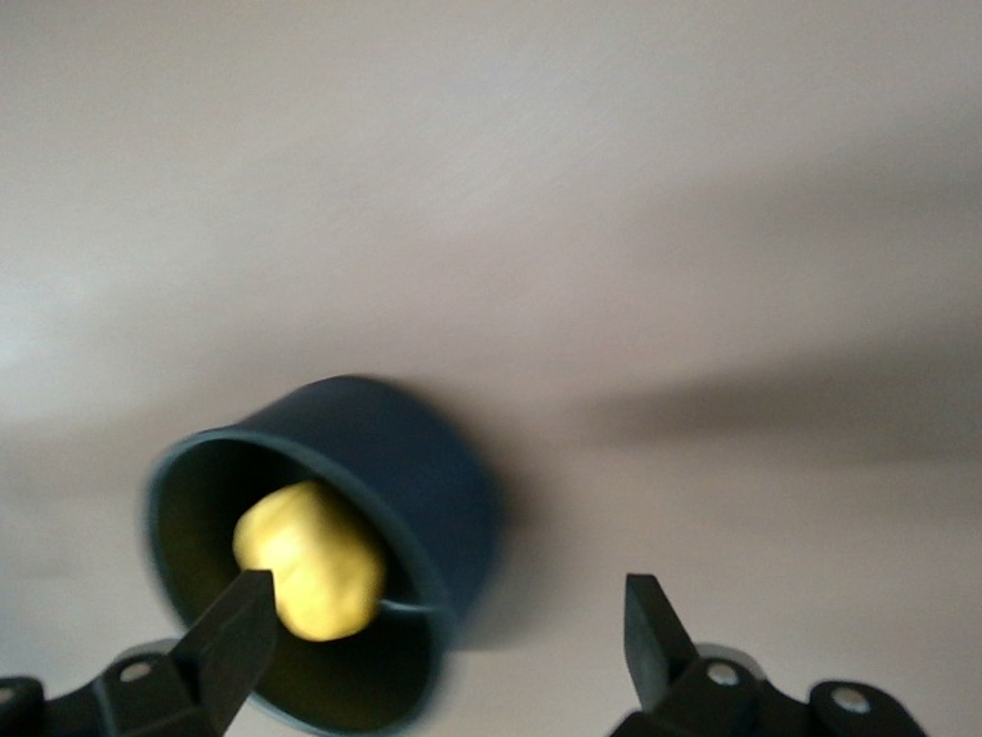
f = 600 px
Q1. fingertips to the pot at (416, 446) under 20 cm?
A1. Yes

